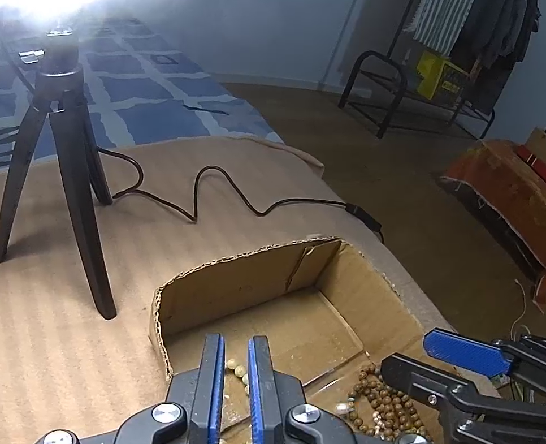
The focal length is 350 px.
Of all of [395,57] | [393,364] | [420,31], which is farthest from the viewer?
[395,57]

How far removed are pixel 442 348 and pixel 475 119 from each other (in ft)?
10.038

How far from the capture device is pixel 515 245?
128.1 cm

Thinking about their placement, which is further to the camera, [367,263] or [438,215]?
[438,215]

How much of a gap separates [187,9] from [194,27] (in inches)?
3.71

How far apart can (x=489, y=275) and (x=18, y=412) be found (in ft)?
4.452

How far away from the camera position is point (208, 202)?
1.194 ft

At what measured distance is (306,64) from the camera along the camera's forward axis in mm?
1810

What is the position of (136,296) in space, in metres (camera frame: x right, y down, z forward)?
(-0.107, 0.058, 0.256)

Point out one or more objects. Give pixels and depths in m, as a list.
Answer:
- pale beads [238, 370]: 0.225 m
- brown beads [386, 409]: 0.230 m

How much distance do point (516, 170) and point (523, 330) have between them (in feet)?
2.228

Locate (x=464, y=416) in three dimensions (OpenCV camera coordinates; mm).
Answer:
(83, 77, 112)

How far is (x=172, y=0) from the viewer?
1.200 m

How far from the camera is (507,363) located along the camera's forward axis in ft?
0.492

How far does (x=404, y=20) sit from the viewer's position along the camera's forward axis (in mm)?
1403

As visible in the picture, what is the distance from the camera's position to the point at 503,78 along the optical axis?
1.796m

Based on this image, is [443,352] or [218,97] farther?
[218,97]

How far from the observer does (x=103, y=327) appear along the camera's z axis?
225 millimetres
